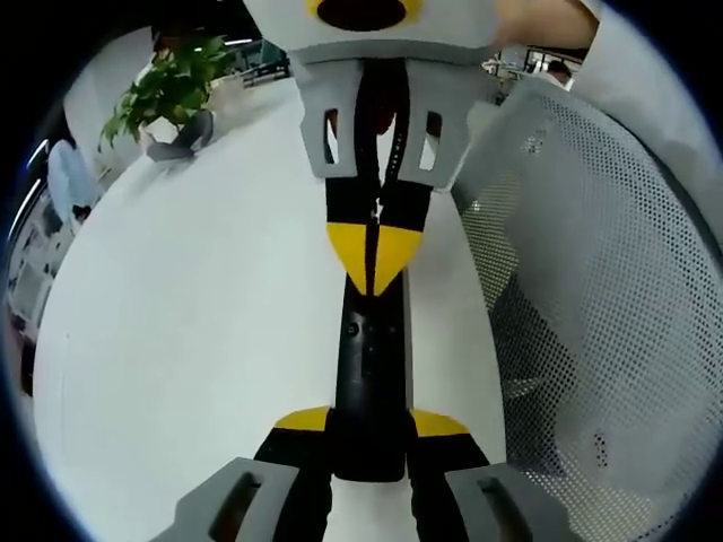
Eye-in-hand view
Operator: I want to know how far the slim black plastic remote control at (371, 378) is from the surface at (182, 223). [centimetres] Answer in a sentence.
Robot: It's about 28.9 cm.
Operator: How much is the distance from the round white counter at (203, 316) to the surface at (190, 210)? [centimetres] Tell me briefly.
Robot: About 17.7 cm, straight-line.
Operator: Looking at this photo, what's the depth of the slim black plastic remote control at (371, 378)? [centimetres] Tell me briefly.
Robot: 13.1 cm or so.
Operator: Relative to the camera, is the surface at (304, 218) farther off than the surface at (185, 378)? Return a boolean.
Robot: True
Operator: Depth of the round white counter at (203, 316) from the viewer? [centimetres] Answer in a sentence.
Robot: That's 15.9 cm.
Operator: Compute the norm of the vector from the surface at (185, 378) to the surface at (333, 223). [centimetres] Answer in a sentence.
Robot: It comes to 16.2 cm.
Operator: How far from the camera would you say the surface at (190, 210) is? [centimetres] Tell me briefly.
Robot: About 23.3 cm.
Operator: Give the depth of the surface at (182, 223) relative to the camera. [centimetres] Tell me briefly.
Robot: Roughly 22.1 cm from the viewpoint.
